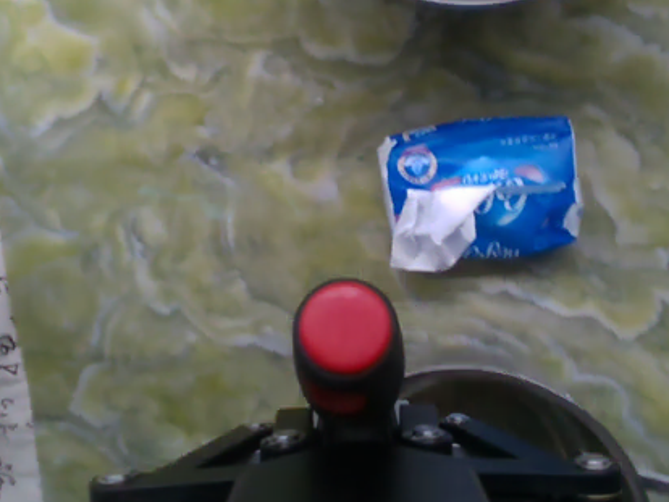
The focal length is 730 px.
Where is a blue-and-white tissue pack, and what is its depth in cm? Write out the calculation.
Pixel: (483, 199)
Edges: (387, 204), (578, 179)
Size in pixels = √((578 - 387)² + (204 - 179)²) = 193 px
Physical size ≈ 14.3 cm
Distance = focal length · physical size / size in pixels = 730 · 14.3 / 193 = 54.1 cm
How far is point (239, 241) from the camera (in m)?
0.612
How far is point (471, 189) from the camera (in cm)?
54.6
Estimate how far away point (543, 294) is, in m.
0.591
